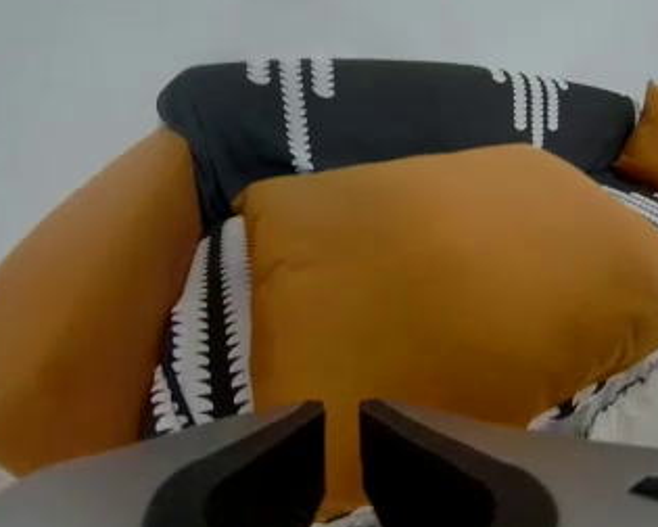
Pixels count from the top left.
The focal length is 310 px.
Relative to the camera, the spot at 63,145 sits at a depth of 55 cm.
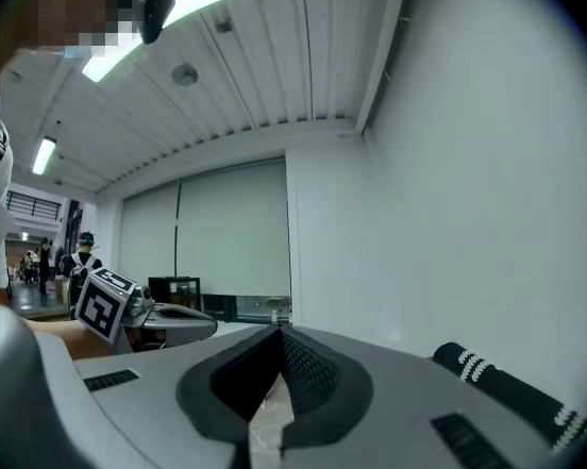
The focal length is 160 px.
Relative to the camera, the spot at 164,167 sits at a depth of 207 cm.
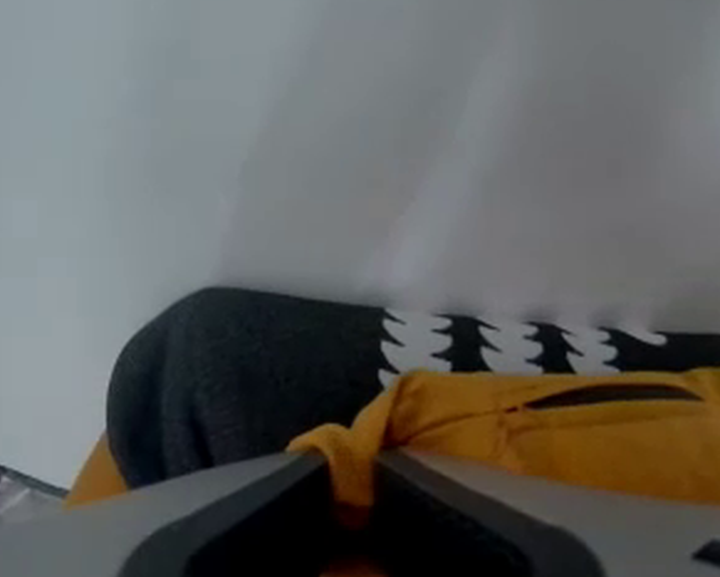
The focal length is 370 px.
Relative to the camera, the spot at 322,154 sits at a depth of 21 cm.
